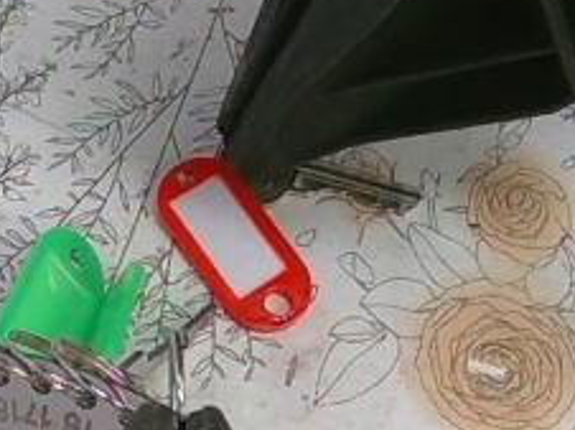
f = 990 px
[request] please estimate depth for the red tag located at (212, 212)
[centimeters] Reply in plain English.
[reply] The red tag located at (212, 212) sits 23.9 centimeters from the camera.
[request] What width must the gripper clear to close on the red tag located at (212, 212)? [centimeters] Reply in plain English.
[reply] The breadth of the red tag located at (212, 212) is about 2.1 centimeters.
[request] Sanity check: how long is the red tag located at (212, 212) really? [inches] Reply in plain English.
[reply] At full length, the red tag located at (212, 212) measures close to 1.9 inches.
